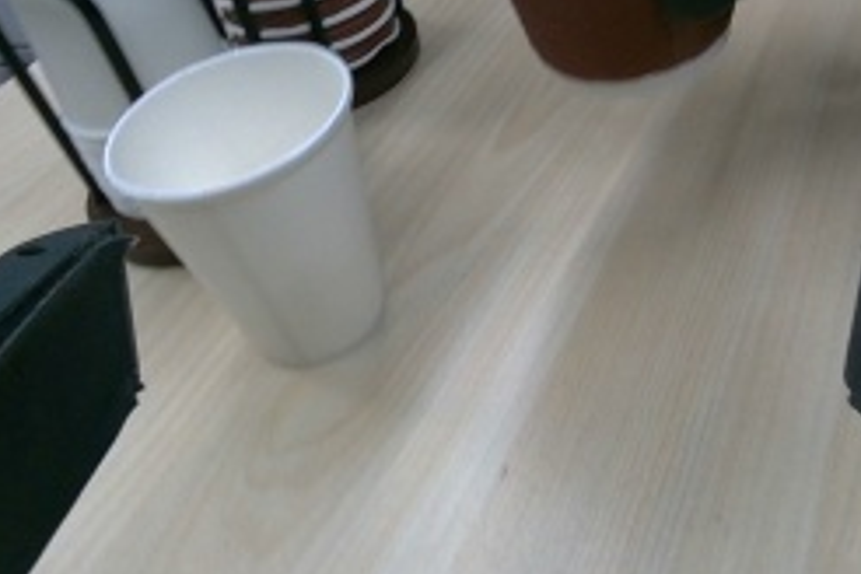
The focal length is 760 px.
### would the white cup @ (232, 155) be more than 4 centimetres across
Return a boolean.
true

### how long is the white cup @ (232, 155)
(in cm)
10.1 centimetres, roughly.

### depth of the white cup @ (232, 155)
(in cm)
Roughly 26.0 centimetres.

